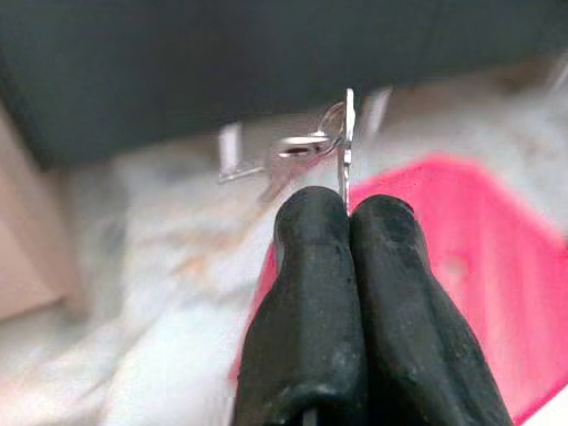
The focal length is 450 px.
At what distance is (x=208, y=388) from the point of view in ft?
2.544

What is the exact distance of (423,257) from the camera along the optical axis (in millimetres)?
75

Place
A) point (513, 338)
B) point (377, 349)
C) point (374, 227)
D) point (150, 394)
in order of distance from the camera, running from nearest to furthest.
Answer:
point (377, 349) → point (374, 227) → point (513, 338) → point (150, 394)

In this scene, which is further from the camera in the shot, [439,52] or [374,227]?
[439,52]

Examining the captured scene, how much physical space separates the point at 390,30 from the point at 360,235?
2.825 ft

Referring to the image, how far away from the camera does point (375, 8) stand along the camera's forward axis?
2.611 feet

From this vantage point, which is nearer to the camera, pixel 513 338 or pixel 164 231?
pixel 513 338

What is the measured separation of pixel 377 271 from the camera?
0.069 m

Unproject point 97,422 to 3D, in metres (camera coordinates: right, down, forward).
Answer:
(-0.298, 0.336, 0.741)

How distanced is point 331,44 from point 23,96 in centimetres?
50.6

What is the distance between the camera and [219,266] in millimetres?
928

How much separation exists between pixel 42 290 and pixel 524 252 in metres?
0.664

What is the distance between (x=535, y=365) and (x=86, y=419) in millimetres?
681

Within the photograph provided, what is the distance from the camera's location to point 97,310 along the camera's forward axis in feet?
2.833

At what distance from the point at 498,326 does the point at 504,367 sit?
0.037 metres

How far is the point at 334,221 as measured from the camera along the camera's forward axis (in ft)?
0.283

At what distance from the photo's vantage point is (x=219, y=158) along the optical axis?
1126mm

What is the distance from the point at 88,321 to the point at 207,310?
0.679ft

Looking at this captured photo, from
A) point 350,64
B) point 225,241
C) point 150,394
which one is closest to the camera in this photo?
point 150,394

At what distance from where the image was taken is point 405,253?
7.3cm

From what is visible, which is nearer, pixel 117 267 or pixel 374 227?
pixel 374 227

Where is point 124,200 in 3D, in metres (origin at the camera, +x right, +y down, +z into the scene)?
(-0.359, -0.028, 1.029)

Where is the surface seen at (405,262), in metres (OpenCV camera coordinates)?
(0.019, 0.008, 0.070)
